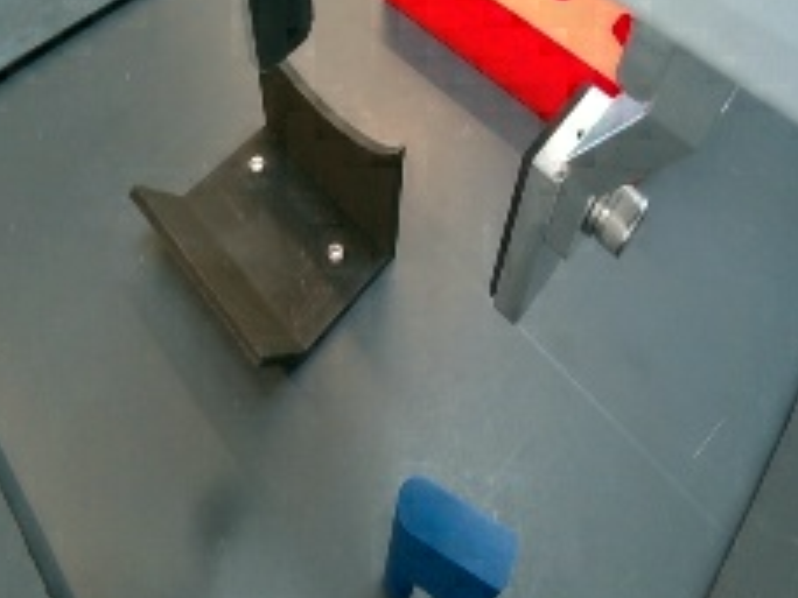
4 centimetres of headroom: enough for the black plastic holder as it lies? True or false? False
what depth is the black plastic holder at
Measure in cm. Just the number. 34.5
